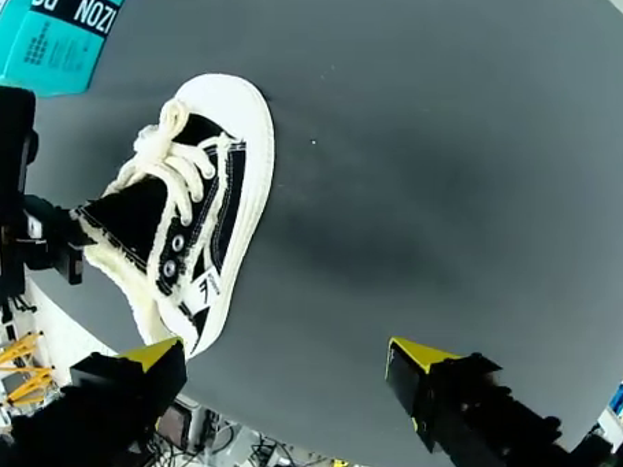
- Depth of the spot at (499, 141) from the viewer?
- ~19.6 cm
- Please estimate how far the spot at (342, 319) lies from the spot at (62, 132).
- ~47.2 cm
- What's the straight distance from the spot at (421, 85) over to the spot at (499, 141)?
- ~8.1 cm
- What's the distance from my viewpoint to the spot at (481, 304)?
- ~21.4 cm
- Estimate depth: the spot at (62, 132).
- ~29.8 cm
